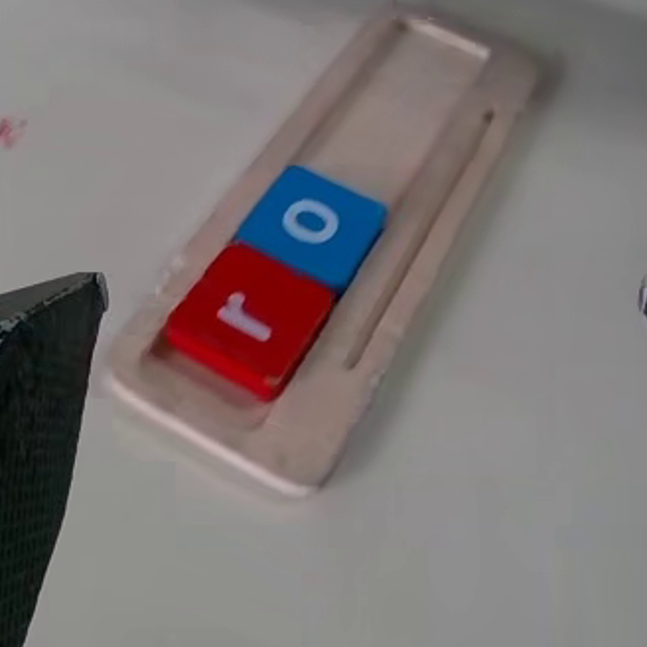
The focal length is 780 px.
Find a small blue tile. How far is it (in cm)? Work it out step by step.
Position in the image: (316, 225)
Edge pixels: (263, 197), (366, 252)
Size in pixels = sqrt((366 - 263)^2 + (252 - 197)^2) = 117 px
Real size ≈ 3.0 cm
Depth = focal length * real size / size in pixels = 780 * 3.0 / 117 = 20.0 cm
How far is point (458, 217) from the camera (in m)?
0.220
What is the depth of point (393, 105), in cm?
23.9
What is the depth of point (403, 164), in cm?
22.5
